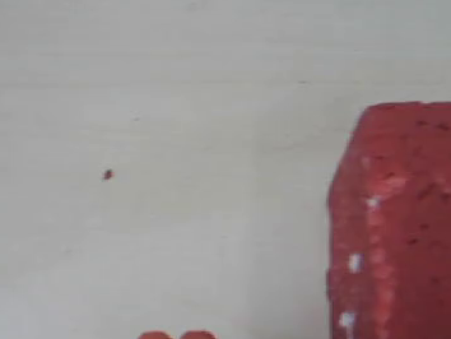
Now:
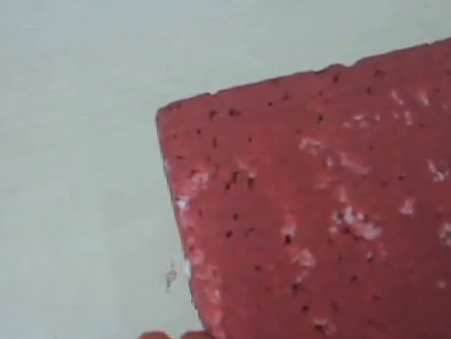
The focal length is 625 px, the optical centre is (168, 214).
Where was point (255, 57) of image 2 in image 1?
out of view
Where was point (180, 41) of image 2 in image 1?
out of view
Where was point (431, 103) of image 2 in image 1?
out of view
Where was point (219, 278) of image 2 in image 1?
moved
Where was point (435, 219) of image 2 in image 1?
out of view
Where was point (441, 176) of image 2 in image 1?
out of view
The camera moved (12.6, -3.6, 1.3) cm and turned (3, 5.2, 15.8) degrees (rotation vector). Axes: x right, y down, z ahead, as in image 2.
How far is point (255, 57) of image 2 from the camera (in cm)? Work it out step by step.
In image 1: out of view, so can't triangulate
Depth by eye ≈ 20.2 cm
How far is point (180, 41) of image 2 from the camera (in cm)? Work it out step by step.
In image 1: out of view, so can't triangulate
Depth by eye ≈ 20.7 cm
